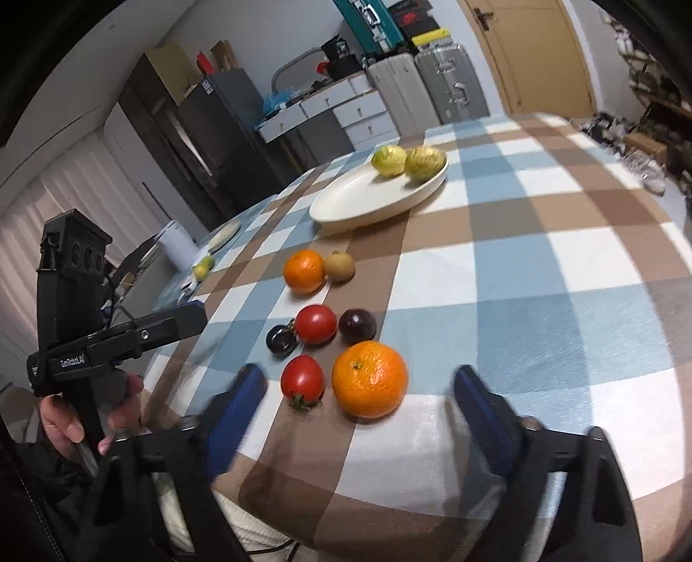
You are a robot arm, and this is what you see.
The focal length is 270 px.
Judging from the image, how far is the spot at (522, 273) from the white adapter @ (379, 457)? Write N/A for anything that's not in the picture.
N/A
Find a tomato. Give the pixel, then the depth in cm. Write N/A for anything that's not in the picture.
(303, 381), 15.5 centimeters
